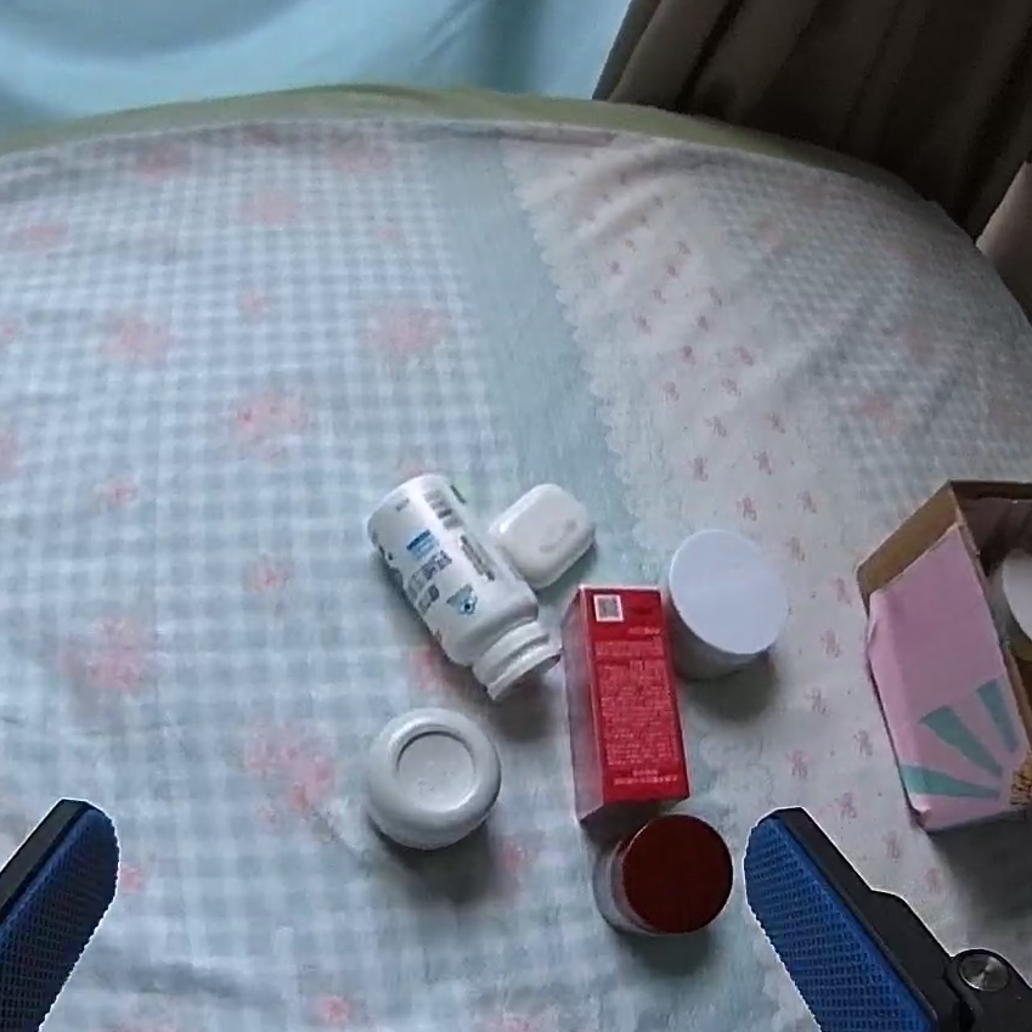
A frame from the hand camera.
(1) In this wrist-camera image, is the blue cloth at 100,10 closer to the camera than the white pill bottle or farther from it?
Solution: farther
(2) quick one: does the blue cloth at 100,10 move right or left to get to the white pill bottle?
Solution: right
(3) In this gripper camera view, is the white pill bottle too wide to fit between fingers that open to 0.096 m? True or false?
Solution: false
